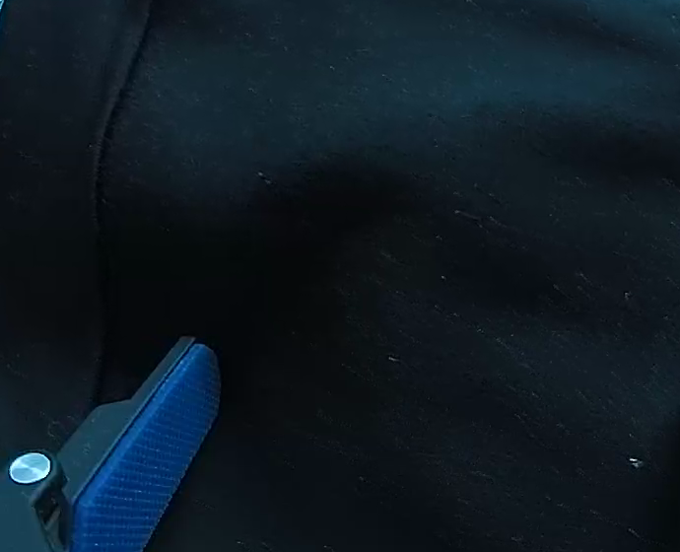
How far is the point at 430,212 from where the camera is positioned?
4.60 inches

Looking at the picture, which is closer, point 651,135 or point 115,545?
point 115,545

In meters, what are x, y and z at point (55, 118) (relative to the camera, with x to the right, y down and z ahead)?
(-0.066, -0.032, 0.125)

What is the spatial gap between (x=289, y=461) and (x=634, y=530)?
0.069 metres

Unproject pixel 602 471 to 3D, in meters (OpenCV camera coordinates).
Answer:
(0.049, 0.040, 0.107)

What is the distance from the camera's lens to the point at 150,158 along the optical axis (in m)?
0.119

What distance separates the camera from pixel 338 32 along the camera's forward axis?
132mm

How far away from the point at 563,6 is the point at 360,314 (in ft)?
0.304

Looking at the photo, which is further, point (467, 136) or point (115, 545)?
point (467, 136)

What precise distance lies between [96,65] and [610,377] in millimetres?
131

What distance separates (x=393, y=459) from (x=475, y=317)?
0.031m

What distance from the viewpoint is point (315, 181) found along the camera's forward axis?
117 mm

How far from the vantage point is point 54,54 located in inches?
5.07

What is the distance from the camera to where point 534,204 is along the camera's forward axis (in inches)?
4.66

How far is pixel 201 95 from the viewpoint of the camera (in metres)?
0.125

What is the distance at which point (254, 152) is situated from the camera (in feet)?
0.390

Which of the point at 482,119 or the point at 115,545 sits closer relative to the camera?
the point at 115,545

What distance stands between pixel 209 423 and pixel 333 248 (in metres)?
0.042

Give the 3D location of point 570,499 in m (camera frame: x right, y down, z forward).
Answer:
(0.042, 0.045, 0.106)

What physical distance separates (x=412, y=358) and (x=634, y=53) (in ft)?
0.308

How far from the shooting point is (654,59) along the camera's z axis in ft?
0.431
